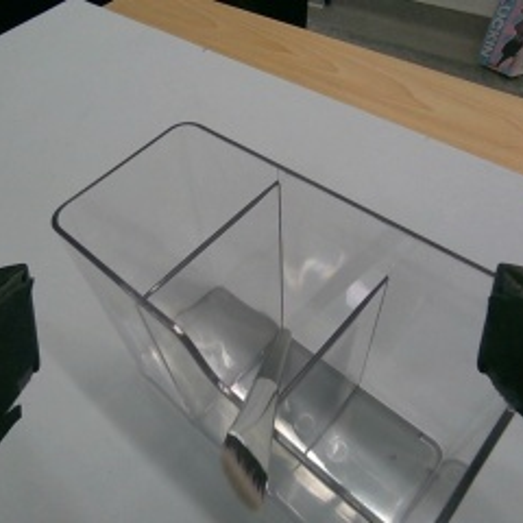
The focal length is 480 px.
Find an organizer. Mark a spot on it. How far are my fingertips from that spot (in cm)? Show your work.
Where the fingertips would meet: at (250, 288), depth: about 11.2 cm
Organizer: at (225, 251), depth: about 14.7 cm
Forward = object depth - fingertip depth = 14.7 - 11.2 = 3.5 cm
Right of the fingertips: about -0.5 cm
Down from the fingertips: about -0.9 cm
Total distance = sqrt(forward^2 + right^2 + down^2) = sqrt(3.5^2 + (-0.5)^2 + (-0.9)^2) = 3.6 cm
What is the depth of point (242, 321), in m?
0.212
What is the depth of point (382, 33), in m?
1.602
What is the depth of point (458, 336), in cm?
13.9
